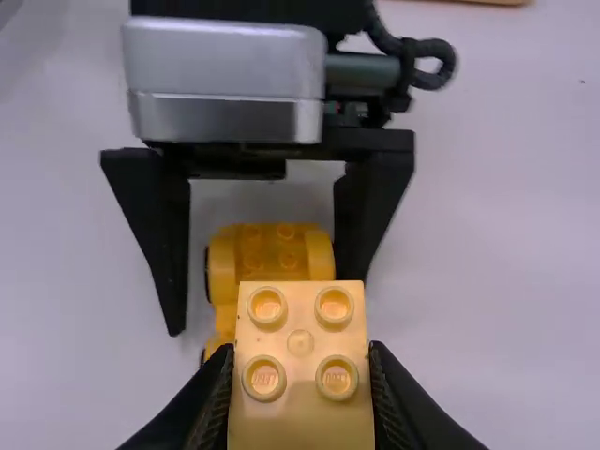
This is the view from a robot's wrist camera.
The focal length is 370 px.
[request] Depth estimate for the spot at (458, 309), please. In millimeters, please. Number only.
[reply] 187
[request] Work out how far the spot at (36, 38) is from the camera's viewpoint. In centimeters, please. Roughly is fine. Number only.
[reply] 29
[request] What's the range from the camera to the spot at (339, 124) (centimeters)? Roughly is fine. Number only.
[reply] 14
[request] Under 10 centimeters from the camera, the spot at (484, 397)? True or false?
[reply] false
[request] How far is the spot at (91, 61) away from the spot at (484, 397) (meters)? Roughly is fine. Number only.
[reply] 0.34
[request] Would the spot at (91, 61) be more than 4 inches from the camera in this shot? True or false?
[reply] true
